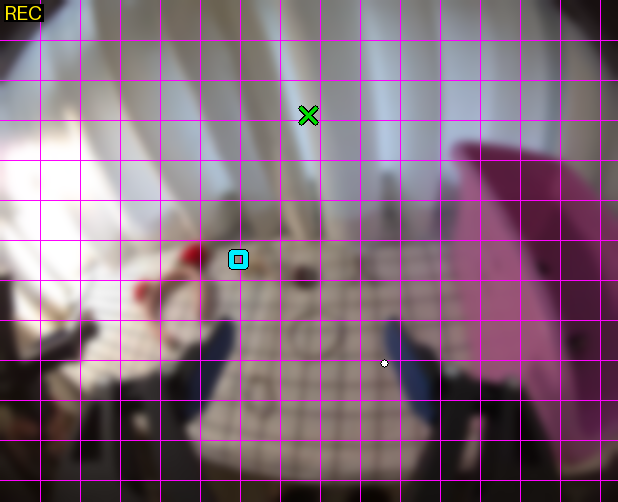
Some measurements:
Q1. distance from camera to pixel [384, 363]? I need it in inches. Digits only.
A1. 10.4

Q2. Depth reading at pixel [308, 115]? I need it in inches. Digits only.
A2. 10.2

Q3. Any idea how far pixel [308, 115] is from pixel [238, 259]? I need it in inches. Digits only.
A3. 9.8

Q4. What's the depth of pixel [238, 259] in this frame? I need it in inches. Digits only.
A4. 15.3

